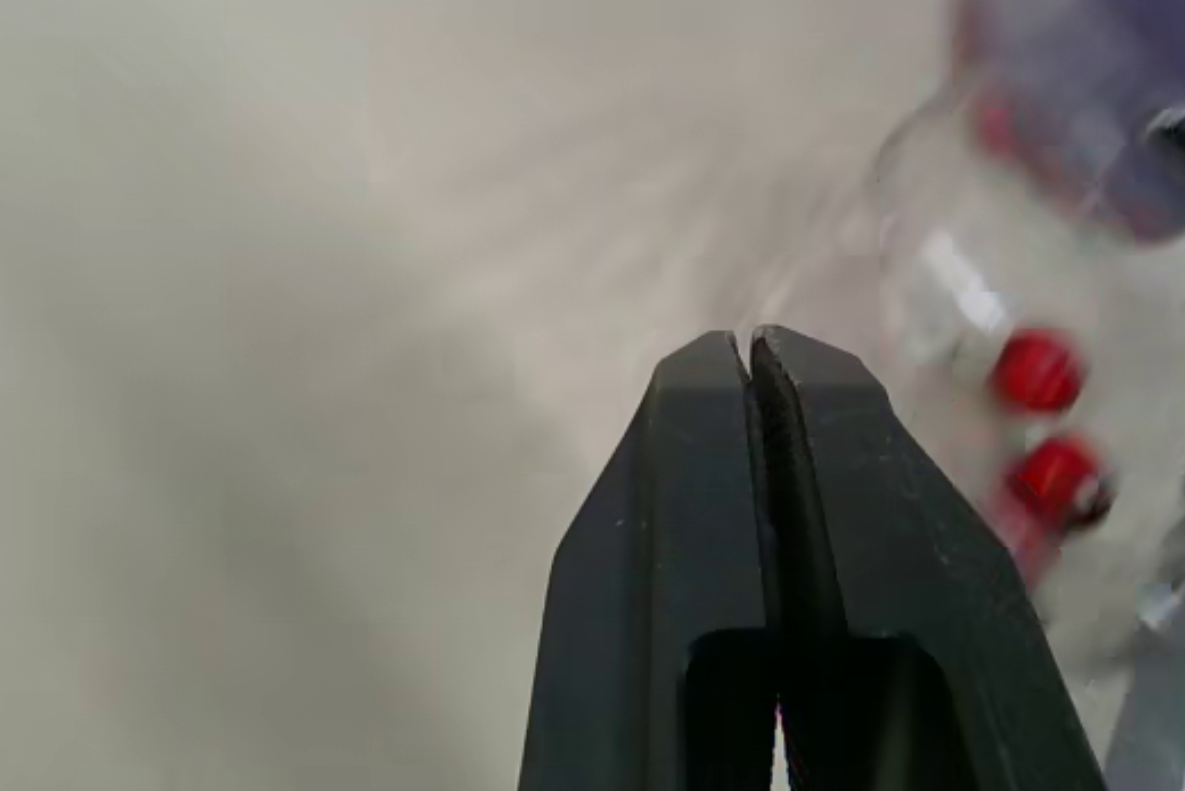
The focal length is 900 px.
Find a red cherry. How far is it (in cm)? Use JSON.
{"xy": [1038, 377], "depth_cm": 30.9}
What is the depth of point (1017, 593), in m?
0.062
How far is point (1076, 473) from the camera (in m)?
0.291
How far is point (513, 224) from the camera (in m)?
0.246
